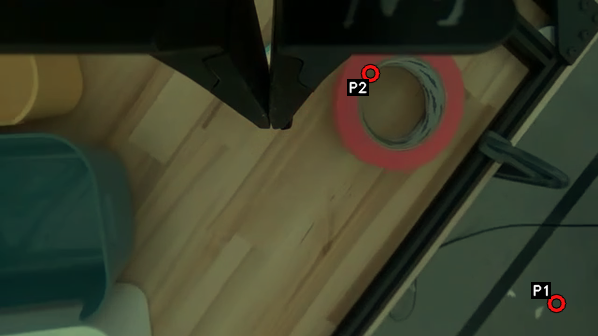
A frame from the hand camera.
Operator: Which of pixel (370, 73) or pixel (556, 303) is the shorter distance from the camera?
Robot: pixel (370, 73)
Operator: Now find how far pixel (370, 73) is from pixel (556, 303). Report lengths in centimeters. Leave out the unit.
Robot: 166.5
